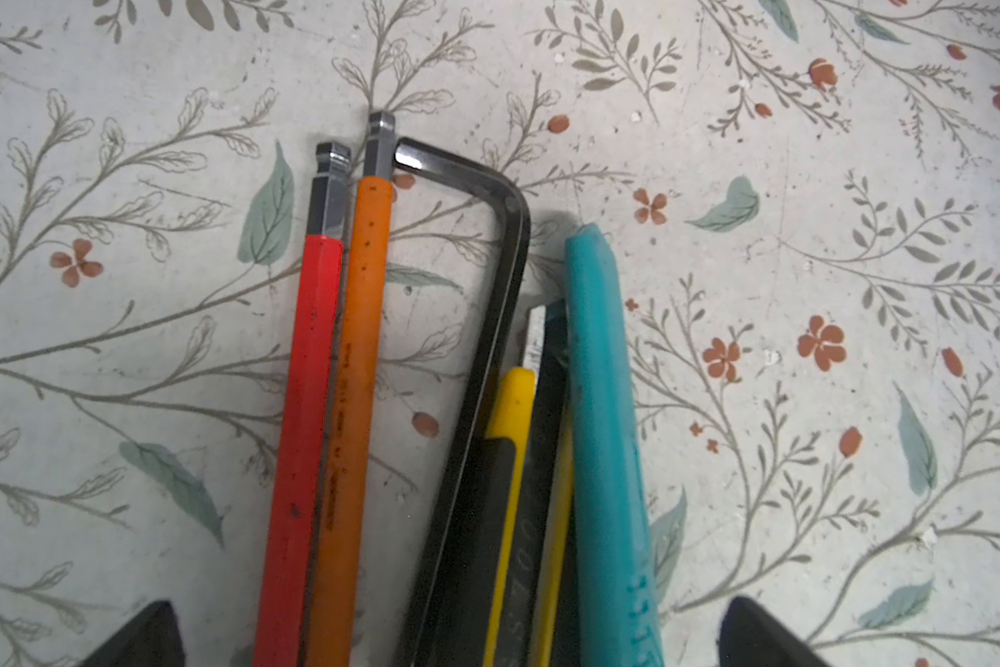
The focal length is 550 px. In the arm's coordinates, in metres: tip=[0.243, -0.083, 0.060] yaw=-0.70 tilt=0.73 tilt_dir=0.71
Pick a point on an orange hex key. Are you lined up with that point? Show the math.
Orange hex key: pixel (355, 423)
Spot straight below the gripper: (415, 578)
Offset right in the image ≈ -0.017 m
Offset up in the image ≈ 0.037 m
Image right, in the arm's axes = (cos(yaw), sin(yaw)) = (cos(-0.70), sin(-0.70)) = (0.765, -0.644)
Image up, in the arm's axes = (-sin(yaw), cos(yaw)) = (0.644, 0.765)
Move = offset right · image right + offset up · image up = -0.017 · (0.765, -0.644) + 0.037 · (0.644, 0.765) = (0.011, 0.039) m
Goal = tip + move = (0.243, -0.083) + (0.011, 0.039) = (0.254, -0.044) m
Length of the move = √(0.011² + 0.039²) = 0.041 m
Lined up (within 0.02 m)? 0.041 ≥ 0.02, so no
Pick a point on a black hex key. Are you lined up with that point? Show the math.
Black hex key: pixel (512, 240)
Spot straight below the gripper: (415, 578)
Offset right in the image ≈ 0.027 m
Offset up in the image ≈ 0.087 m
Image right, in the arm's axes = (cos(yaw), sin(yaw)) = (cos(-0.70), sin(-0.70)) = (0.765, -0.644)
Image up, in the arm's axes = (-sin(yaw), cos(yaw)) = (0.644, 0.765)
Move = offset right · image right + offset up · image up = 0.027 · (0.765, -0.644) + 0.087 · (0.644, 0.765) = (0.077, 0.049) m
Goal = tip + move = (0.243, -0.083) + (0.077, 0.049) = (0.320, -0.034) m
Length of the move = √(0.077² + 0.049²) = 0.091 m
Lined up (within 0.02 m)? 0.091 ≥ 0.02, so no
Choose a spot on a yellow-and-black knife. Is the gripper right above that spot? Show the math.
Yellow-and-black knife: pixel (511, 464)
Spot straight below the gripper: (415, 578)
Offset right in the image ≈ 0.023 m
Offset up in the image ≈ 0.027 m
Image right, in the arm's axes = (cos(yaw), sin(yaw)) = (cos(-0.70), sin(-0.70)) = (0.765, -0.644)
Image up, in the arm's axes = (-sin(yaw), cos(yaw)) = (0.644, 0.765)
Move = offset right · image right + offset up · image up = 0.023 · (0.765, -0.644) + 0.027 · (0.644, 0.765) = (0.035, 0.006) m
Goal = tip + move = (0.243, -0.083) + (0.035, 0.006) = (0.278, -0.077) m
Length of the move = √(0.035² + 0.006²) = 0.036 m
Lined up (within 0.02 m)? 0.036 ≥ 0.02, so no
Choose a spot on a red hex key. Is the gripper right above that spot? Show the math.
Red hex key: pixel (300, 423)
Spot straight below the gripper: (415, 578)
Offset right in the image ≈ -0.030 m
Offset up in the image ≈ 0.037 m
Image right, in the arm's axes = (cos(yaw), sin(yaw)) = (cos(-0.70), sin(-0.70)) = (0.765, -0.644)
Image up, in the arm's axes = (-sin(yaw), cos(yaw)) = (0.644, 0.765)
Move = offset right · image right + offset up · image up = -0.030 · (0.765, -0.644) + 0.037 · (0.644, 0.765) = (0.001, 0.048) m
Goal = tip + move = (0.243, -0.083) + (0.001, 0.048) = (0.244, -0.035) m
Length of the move = √(0.001² + 0.048²) = 0.048 m
Lined up (within 0.02 m)? 0.048 ≥ 0.02, so no
